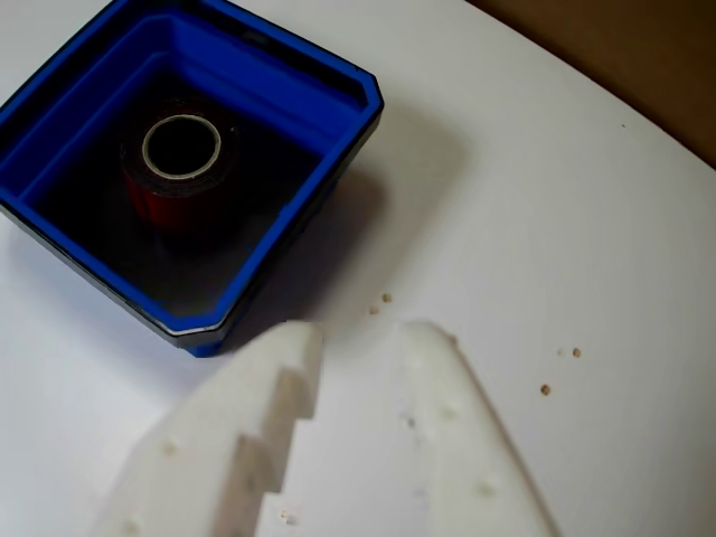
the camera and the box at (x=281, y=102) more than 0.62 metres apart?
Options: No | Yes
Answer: No
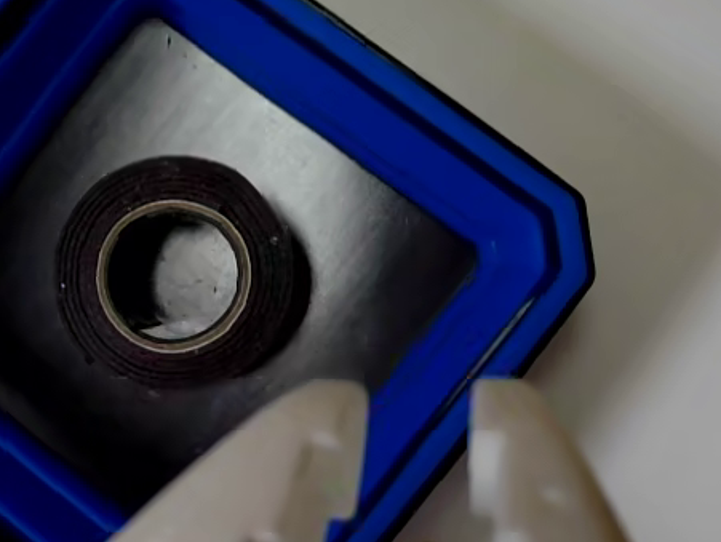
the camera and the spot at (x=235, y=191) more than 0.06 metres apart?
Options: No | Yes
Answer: Yes
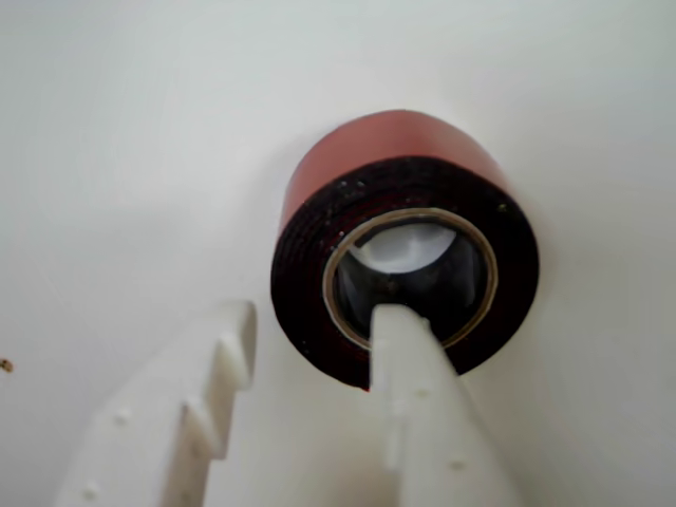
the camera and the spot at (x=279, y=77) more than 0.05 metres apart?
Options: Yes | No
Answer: Yes
